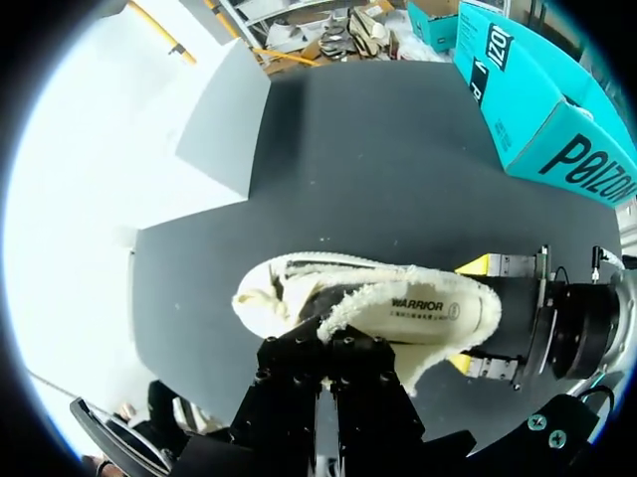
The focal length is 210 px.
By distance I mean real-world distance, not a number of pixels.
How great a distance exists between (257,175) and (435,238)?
0.258m

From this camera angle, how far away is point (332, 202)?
0.253 meters

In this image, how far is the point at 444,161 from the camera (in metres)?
0.221

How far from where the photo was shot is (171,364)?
0.947 ft

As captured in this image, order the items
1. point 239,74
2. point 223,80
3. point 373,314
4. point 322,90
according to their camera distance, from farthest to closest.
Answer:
point 322,90 → point 239,74 → point 223,80 → point 373,314

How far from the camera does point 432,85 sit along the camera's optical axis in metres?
0.242

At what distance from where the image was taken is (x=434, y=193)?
0.219 m

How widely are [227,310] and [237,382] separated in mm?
113

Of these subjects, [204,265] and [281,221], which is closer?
[281,221]

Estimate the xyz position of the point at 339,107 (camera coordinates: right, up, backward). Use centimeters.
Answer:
(2.4, 21.4, -27.9)

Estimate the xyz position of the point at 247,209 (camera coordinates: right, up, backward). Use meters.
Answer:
(-0.111, 0.051, -0.287)

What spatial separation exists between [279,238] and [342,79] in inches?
11.92

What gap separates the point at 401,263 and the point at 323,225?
10.1cm

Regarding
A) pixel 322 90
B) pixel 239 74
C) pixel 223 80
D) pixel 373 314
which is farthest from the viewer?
pixel 322 90

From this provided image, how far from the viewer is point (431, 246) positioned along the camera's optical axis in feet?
0.693

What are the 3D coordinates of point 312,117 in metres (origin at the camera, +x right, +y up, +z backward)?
(-0.020, 0.200, -0.289)

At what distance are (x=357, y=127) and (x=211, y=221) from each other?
26.6 cm

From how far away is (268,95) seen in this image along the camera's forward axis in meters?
0.333

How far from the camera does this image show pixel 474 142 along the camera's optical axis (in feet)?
0.692

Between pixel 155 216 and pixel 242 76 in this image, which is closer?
pixel 242 76

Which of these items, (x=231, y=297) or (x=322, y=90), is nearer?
(x=231, y=297)

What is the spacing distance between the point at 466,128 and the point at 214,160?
343mm

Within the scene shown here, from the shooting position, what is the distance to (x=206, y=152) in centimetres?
20.1
